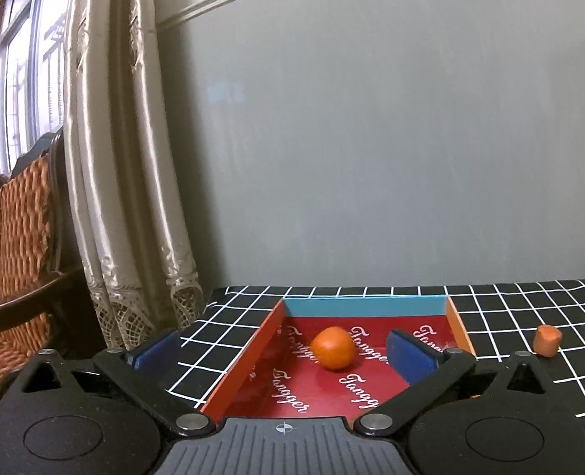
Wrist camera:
Depth of point <160, 310> from the viewer?
Answer:
544 millimetres
Which is farther out, point <154, 219> or the tangerine seen at <333, 347>?
Answer:
point <154, 219>
how far point <444, 31> from the red box seen at <369, 307>
Answer:
414 millimetres
Please report the distance between the lens and point <444, 31>.
Answer:
353 millimetres
